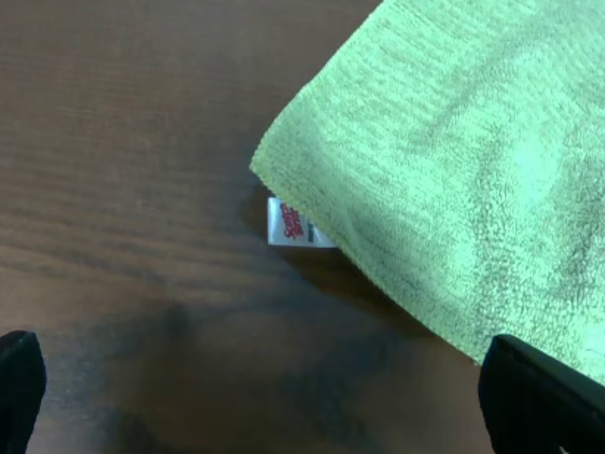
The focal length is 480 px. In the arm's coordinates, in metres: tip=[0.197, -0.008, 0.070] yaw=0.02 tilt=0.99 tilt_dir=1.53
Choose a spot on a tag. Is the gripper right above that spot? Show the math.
Tag: at (292, 232)
Going straight down, the gripper lands at: (231, 406)
Gap right in the picture ≈ 0.023 m
Gap up in the picture ≈ 0.068 m
Picture right, in the arm's axes = (cos(yaw), sin(yaw)) = (cos(0.02), sin(0.02)) = (1.000, 0.020)
Picture up, in the arm's axes = (-sin(yaw), cos(yaw)) = (-0.020, 1.000)
Move = gap right × picture right + gap up × picture up = 0.023 × (1.000, 0.020) + 0.068 × (-0.020, 1.000) = (0.022, 0.068) m
Target = tip + move = (0.197, -0.008) + (0.022, 0.068) = (0.219, 0.060) m
Length of the move = √(0.022² + 0.068²) = 0.071 m
Lined up (within 0.02 m)? 0.071 ≥ 0.02, so no
